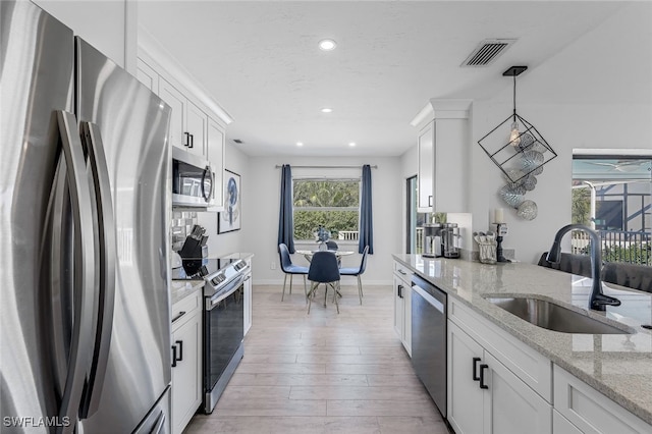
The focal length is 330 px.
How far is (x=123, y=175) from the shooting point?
90cm

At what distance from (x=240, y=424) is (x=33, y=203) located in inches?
78.1

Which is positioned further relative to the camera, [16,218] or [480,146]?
[480,146]

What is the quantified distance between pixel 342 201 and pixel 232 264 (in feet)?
12.0

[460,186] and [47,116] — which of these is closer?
[47,116]

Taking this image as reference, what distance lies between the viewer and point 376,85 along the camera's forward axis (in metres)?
2.63

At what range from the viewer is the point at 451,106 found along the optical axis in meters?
3.04

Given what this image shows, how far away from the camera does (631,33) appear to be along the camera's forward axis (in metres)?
1.95

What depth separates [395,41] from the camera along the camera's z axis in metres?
1.96

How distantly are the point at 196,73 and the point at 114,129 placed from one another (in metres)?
1.81

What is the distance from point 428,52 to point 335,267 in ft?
9.53

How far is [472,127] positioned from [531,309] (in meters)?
1.83

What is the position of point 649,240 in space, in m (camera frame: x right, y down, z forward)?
(3.15, 0.23, 3.20)

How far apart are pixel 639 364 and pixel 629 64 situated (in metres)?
2.39

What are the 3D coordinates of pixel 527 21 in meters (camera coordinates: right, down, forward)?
(1.08, -1.05, 1.76)

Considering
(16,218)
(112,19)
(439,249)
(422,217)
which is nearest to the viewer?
(16,218)

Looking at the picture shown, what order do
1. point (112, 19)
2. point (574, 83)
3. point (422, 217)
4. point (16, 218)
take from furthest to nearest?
point (422, 217) → point (574, 83) → point (112, 19) → point (16, 218)

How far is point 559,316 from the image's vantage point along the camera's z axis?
1.66m

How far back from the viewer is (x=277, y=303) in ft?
15.8

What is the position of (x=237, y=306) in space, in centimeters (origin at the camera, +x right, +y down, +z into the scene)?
(-74, 75, 275)

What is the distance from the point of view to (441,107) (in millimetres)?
3033

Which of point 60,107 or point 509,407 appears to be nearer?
point 60,107

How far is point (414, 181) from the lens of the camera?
562cm
